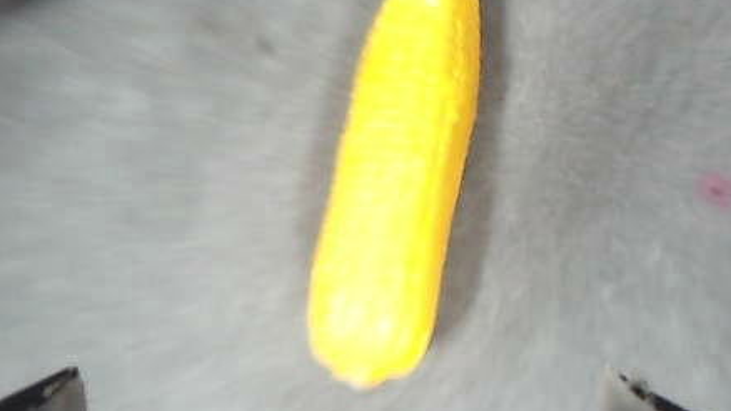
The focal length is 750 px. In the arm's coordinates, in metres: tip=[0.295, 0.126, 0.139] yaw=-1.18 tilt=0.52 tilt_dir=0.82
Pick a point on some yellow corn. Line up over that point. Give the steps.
Yellow corn: at (403, 147)
Spot straight below the gripper: (440, 357)
Gap right in the image ≈ -0.008 m
Gap up in the image ≈ 0.065 m
Image right, in the arm's axes = (cos(yaw), sin(yaw)) = (cos(-1.18), sin(-1.18)) = (0.381, -0.925)
Image up, in the arm's axes = (-sin(yaw), cos(yaw)) = (0.925, 0.381)
Move = gap right × image right + gap up × image up = -0.008 × (0.381, -0.925) + 0.065 × (0.925, 0.381) = (0.057, 0.032) m
Target = tip + move = (0.295, 0.126) + (0.057, 0.032) = (0.352, 0.158) m
Distance to move = √(0.057² + 0.032²) = 0.065 m
Lined up before moving (within 0.02 m)? 0.065 ≥ 0.02, so no
